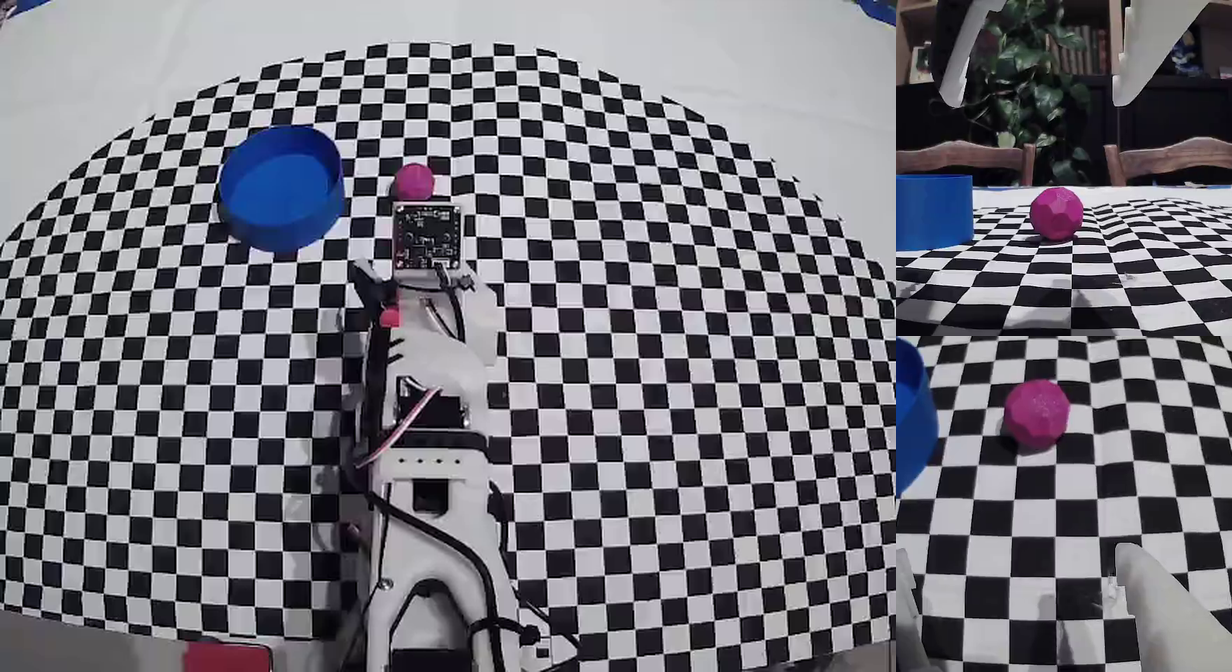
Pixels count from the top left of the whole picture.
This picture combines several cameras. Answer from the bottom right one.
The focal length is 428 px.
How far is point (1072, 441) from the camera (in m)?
0.22
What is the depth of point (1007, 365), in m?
0.25
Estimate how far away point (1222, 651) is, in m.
0.07
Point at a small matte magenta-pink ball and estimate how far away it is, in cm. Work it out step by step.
Position in the image: (1036, 411)
Opposite edges: (1036, 379), (1036, 450)
Size in pixels = 450 - 379 = 71 px
Physical size ≈ 3.5 cm
Depth = focal length × physical size / size in pixels = 428 × 3.5 / 71 = 21.1 cm
